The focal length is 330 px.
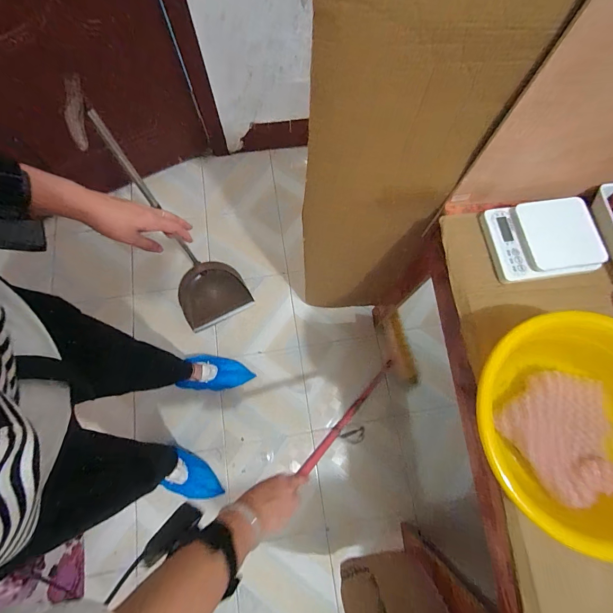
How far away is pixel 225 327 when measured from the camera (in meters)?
1.261

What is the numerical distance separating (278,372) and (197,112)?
3.418 ft

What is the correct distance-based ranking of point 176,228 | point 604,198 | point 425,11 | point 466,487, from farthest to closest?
point 466,487 → point 604,198 → point 176,228 → point 425,11

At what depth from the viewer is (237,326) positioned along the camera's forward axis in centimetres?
126.6

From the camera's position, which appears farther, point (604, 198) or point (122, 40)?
point (122, 40)

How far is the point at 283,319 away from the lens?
4.203 ft

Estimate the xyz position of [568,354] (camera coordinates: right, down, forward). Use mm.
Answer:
(401, 73, 498)

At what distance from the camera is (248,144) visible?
1.424 m

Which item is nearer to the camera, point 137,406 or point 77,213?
point 77,213

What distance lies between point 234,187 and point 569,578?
150.0 centimetres

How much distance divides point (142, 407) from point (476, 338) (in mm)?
1112

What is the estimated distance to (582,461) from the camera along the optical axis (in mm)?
441

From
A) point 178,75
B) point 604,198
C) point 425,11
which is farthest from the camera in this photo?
point 178,75

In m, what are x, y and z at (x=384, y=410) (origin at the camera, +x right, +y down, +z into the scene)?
(0.281, 0.374, 1.179)

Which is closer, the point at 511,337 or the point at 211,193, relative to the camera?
the point at 511,337

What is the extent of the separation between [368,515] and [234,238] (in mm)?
1131

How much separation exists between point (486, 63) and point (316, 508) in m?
1.250

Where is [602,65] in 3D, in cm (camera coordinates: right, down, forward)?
(31.4, -25.6, 34.4)

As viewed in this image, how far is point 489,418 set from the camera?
0.442 m

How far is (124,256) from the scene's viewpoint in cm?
135.8

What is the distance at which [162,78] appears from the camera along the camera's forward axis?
1.155 metres

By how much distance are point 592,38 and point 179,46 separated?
45.68 inches

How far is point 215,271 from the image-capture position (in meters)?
1.262
